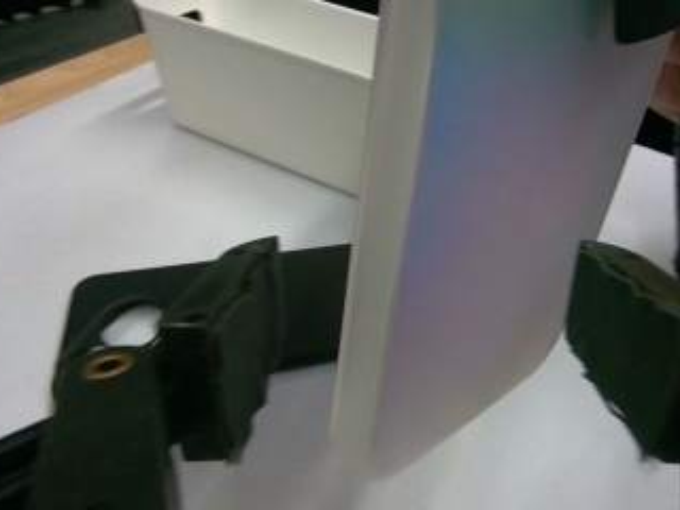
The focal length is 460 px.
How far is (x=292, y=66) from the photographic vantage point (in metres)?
0.288

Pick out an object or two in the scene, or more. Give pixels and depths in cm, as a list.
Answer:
- black phone case [304,281]: 26.8 cm

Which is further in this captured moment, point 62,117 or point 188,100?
point 62,117

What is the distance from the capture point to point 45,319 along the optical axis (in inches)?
10.00

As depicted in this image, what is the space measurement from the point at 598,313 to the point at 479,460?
14.7 centimetres

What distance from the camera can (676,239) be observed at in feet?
1.057

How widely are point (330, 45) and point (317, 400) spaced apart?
278 mm

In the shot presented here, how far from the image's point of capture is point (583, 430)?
218 millimetres

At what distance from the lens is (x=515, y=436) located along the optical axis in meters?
0.215

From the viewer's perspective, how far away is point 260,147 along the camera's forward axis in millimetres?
354

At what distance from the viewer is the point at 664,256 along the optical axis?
311 mm

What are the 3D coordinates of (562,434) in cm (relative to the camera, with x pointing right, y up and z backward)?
(10.9, -8.8, -21.6)

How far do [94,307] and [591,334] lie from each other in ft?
0.782

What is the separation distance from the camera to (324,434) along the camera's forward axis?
0.214 metres

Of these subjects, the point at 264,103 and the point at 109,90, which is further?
the point at 109,90

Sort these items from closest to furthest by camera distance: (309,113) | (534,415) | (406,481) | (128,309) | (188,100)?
(406,481)
(534,415)
(128,309)
(309,113)
(188,100)

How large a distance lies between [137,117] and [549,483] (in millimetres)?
394

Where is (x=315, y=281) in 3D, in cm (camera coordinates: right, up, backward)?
(-1.3, -1.5, -26.8)
